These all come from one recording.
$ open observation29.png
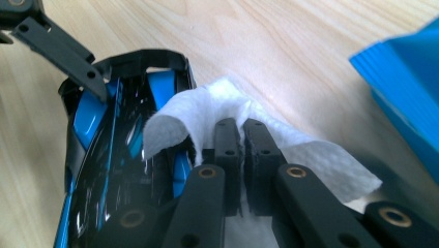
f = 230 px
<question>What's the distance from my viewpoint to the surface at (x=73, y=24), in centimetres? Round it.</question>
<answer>18</answer>
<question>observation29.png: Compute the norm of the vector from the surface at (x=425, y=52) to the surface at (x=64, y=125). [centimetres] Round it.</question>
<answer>18</answer>
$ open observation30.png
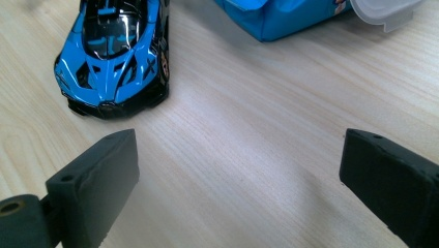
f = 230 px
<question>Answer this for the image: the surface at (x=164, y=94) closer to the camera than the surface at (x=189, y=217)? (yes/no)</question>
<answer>No</answer>
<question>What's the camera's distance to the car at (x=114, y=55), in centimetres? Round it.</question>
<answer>14</answer>
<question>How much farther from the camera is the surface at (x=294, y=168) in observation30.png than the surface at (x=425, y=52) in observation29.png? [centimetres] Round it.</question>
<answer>5</answer>
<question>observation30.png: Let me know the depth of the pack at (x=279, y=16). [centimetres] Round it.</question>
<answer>15</answer>
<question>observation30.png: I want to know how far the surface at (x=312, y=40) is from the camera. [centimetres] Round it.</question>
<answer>17</answer>
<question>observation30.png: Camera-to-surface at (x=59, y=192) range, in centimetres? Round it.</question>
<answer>6</answer>
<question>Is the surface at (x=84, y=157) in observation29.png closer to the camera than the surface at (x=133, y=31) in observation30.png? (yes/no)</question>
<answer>Yes</answer>
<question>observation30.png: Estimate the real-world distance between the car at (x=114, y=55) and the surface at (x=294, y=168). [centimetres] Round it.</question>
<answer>13</answer>
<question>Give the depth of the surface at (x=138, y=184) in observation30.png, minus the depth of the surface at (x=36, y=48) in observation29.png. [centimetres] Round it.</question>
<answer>4</answer>
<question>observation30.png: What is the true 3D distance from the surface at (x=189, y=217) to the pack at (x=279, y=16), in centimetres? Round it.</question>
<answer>14</answer>
